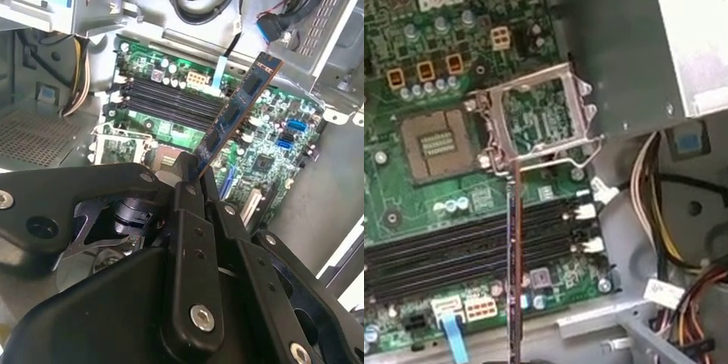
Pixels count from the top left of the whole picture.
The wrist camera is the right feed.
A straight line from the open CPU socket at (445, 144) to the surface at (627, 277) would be one hundred forty-five millimetres long.
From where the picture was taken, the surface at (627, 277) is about three hundred seventy-six millimetres away.
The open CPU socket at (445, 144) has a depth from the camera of three hundred forty-nine millimetres.
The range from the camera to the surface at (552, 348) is three hundred seventy-three millimetres.
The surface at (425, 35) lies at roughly three hundred forty-nine millimetres from the camera.
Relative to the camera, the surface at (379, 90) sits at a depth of three hundred forty-four millimetres.
